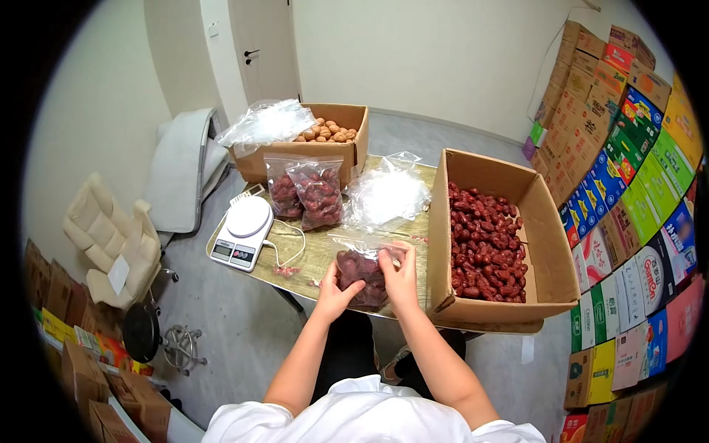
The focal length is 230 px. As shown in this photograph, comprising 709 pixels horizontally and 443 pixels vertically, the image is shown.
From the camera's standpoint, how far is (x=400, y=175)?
67.2 centimetres

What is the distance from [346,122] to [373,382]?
790 mm

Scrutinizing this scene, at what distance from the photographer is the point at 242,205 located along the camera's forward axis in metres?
0.611

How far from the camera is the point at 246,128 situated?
581mm

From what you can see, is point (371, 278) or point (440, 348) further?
point (371, 278)

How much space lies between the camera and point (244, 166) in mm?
606

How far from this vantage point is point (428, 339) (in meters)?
0.326

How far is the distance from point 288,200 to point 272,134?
19.4 cm

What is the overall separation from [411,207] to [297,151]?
0.328 metres

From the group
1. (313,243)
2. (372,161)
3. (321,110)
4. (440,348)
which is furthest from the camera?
(372,161)

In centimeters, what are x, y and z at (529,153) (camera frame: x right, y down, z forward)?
(192.4, -82.3, 208.1)

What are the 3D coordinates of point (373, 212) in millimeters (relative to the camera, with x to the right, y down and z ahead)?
(20, -29, 607)

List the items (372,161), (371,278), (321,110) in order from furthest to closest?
(372,161)
(321,110)
(371,278)

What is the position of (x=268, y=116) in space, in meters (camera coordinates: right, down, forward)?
(-0.317, -0.346, 0.628)

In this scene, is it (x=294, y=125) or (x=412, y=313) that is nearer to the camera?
(x=412, y=313)

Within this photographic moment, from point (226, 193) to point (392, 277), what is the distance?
1.948 meters

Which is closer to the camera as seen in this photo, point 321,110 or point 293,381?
point 293,381

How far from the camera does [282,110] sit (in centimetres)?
65.8

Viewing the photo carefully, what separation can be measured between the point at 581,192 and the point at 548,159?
0.656 meters

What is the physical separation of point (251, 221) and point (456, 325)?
58.8cm

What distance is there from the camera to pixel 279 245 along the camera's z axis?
572 millimetres

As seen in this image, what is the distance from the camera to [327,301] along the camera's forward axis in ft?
1.309

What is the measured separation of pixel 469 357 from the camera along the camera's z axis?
0.975 meters
